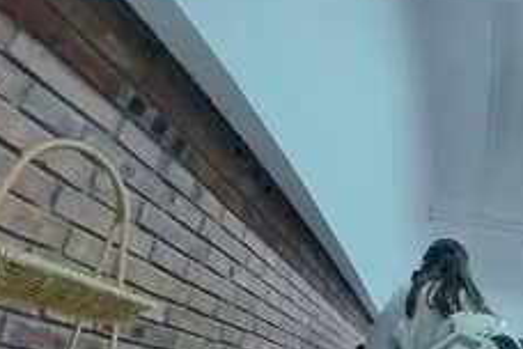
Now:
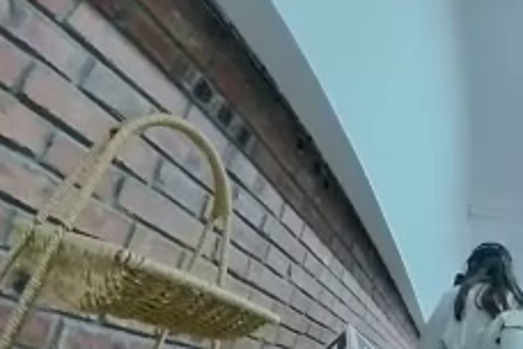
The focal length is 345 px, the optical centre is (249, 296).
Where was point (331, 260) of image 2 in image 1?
[277, 261]
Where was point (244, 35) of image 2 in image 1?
[174, 53]
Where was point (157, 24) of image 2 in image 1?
[91, 46]
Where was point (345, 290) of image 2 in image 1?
[293, 289]
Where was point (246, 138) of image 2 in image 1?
[181, 148]
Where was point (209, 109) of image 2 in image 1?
[143, 122]
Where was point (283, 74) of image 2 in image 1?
[213, 88]
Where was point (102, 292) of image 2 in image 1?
out of view
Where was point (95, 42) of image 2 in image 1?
[33, 67]
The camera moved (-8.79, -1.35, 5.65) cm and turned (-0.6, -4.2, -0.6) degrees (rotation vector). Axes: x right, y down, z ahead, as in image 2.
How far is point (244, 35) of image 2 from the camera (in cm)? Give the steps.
Match in image 1: (174, 53)
Lens distortion: too large to triangulate
Depth ≈ 53.1 cm
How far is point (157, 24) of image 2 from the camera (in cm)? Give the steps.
Match in image 1: (91, 46)
Lens distortion: too large to triangulate
Depth ≈ 45.4 cm
